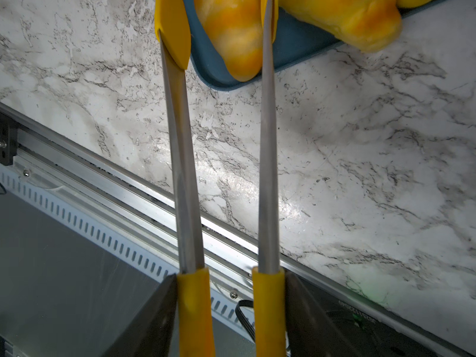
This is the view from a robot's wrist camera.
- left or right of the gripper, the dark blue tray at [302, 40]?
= right
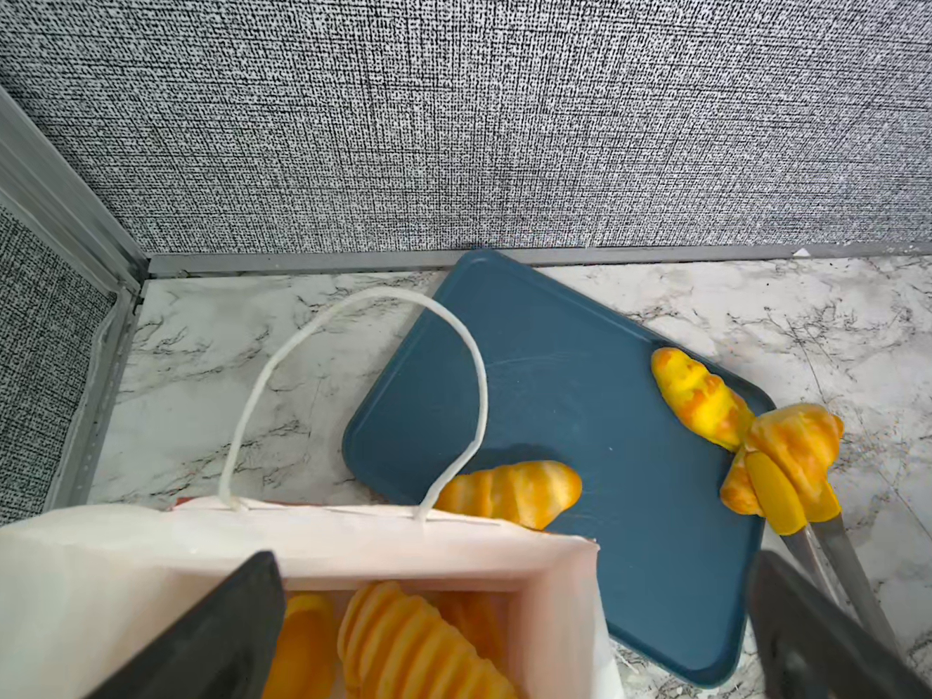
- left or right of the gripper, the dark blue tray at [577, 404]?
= right
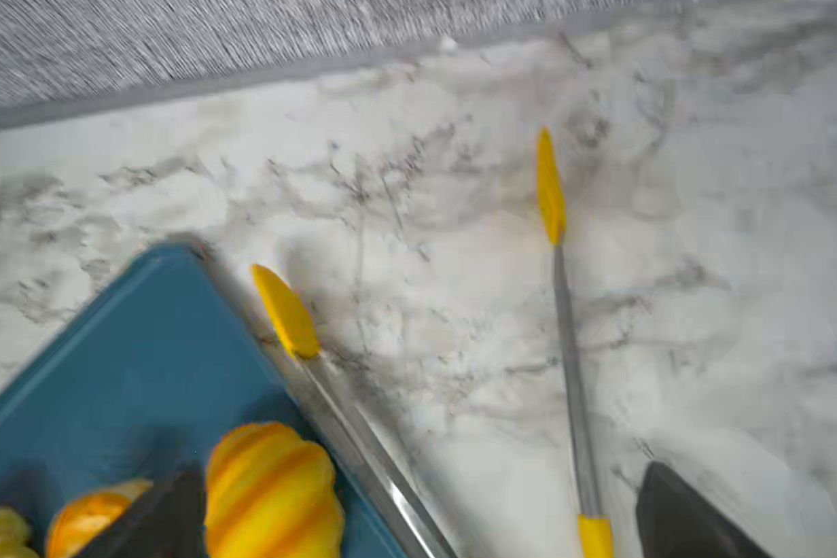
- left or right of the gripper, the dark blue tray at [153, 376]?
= left
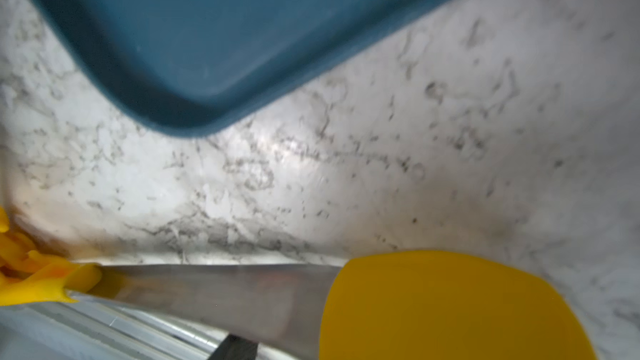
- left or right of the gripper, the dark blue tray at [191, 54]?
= left
